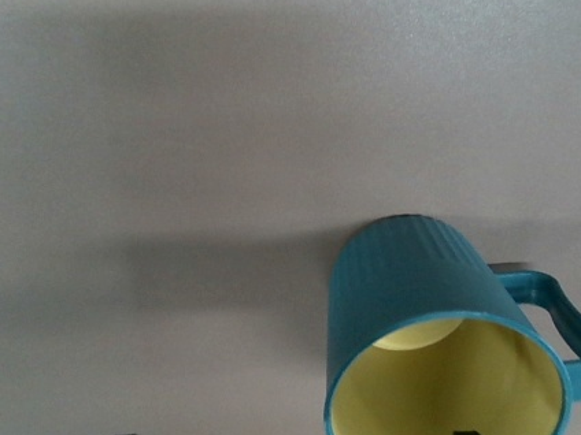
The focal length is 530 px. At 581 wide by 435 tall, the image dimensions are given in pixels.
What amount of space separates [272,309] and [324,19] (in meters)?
0.136

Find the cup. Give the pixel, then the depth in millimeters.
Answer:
[447, 363], 242 millimeters

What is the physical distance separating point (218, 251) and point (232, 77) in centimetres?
8.0

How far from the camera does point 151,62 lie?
0.226 meters

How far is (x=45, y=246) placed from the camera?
0.258 meters

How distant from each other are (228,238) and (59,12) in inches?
4.50

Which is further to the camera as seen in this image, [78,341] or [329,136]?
[78,341]

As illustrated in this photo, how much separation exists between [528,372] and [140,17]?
206mm

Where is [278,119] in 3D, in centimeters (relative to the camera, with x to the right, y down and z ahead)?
(-0.5, -4.2, 23.1)

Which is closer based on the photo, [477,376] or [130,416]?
[477,376]

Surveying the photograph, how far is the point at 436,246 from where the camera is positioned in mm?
210

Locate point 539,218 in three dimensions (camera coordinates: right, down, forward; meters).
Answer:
(0.116, 0.000, 0.240)

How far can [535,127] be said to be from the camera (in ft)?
0.741

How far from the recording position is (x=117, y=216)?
0.822ft

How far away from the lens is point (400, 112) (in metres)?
0.227

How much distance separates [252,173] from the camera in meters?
0.240

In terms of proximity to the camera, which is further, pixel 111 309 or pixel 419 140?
pixel 111 309

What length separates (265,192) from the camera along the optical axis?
9.55 inches
